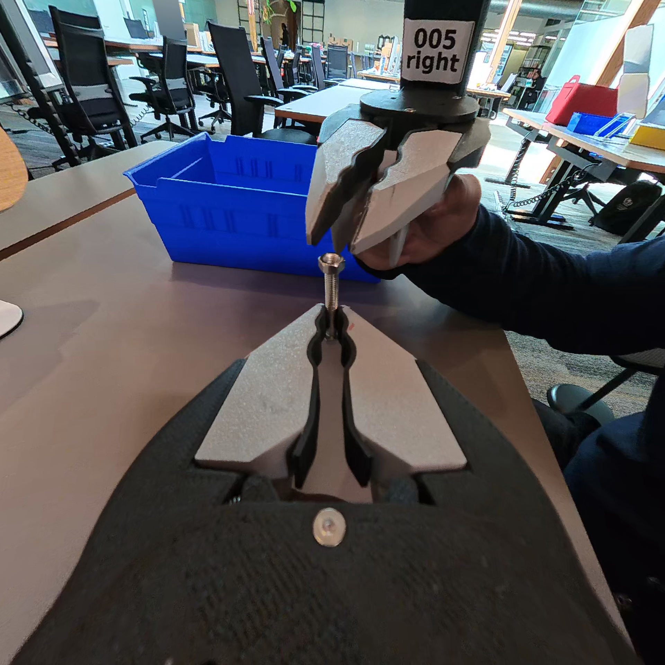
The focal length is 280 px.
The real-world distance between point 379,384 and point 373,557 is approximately 0.046 meters.
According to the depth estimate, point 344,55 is 4.721 meters from the camera.
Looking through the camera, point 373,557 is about 0.046 meters away.
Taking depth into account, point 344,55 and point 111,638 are 6.659 meters apart.
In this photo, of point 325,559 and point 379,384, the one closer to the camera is point 325,559.
